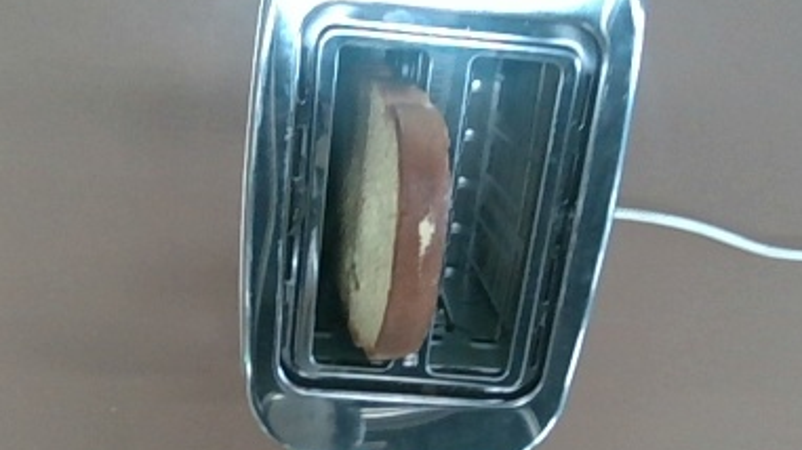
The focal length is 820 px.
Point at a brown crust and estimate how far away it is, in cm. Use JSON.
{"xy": [419, 129], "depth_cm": 28.9}
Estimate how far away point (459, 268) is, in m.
0.448
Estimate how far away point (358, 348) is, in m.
0.372
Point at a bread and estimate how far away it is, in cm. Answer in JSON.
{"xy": [396, 179], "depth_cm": 28.9}
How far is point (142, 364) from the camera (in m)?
0.565
